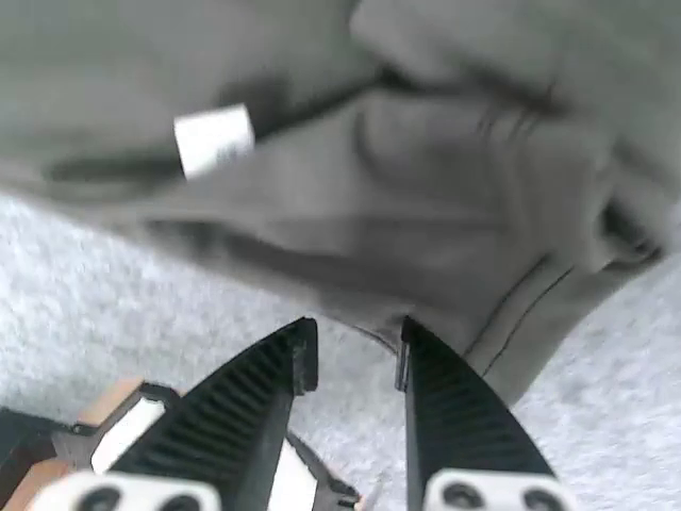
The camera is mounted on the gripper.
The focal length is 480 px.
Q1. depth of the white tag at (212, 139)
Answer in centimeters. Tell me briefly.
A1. The camera is separated from the white tag at (212, 139) by 13.5 centimeters.

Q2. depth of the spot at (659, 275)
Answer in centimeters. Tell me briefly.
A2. The camera is separated from the spot at (659, 275) by 14.5 centimeters.

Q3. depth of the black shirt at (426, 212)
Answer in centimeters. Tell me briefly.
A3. The camera is separated from the black shirt at (426, 212) by 14.0 centimeters.

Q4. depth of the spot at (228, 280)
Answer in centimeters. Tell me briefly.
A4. The camera is separated from the spot at (228, 280) by 17.1 centimeters.

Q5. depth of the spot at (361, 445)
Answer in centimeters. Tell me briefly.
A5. The camera is separated from the spot at (361, 445) by 22.1 centimeters.

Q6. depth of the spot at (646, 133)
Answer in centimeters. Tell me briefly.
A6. The camera is separated from the spot at (646, 133) by 11.9 centimeters.

